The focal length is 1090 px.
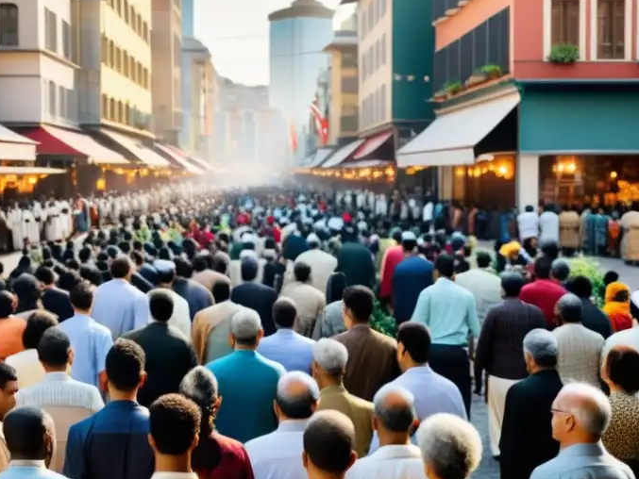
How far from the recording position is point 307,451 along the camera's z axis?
4.35 meters

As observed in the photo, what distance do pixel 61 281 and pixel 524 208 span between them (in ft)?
68.9

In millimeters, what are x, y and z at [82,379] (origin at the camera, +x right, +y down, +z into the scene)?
(-1825, 1080, 8320)

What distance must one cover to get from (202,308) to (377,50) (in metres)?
47.9

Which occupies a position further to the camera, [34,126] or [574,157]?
[34,126]

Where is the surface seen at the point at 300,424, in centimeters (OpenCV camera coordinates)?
(-9, 93, 546)

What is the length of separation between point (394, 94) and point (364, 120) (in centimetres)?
1263

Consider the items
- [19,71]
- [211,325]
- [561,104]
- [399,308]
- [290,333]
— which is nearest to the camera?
[290,333]

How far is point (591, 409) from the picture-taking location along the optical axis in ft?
15.9

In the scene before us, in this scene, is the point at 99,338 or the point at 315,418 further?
the point at 99,338

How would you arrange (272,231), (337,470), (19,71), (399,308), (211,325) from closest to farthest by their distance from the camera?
(337,470) → (211,325) → (399,308) → (272,231) → (19,71)

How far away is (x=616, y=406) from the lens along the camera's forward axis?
237 inches

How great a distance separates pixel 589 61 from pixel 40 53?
2028cm

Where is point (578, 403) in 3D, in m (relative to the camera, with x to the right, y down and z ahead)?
(1.14, 0.73, 4.86)

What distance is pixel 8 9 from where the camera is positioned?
132 ft

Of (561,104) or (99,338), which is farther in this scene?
(561,104)

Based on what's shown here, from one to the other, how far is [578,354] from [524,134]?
77.2 ft

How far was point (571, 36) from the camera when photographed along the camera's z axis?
3142cm

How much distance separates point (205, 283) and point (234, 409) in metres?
5.33

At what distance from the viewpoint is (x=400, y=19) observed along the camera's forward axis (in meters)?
51.4

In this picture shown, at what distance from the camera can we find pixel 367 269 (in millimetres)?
14039

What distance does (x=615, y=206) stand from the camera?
3099cm

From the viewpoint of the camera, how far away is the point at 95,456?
5330mm
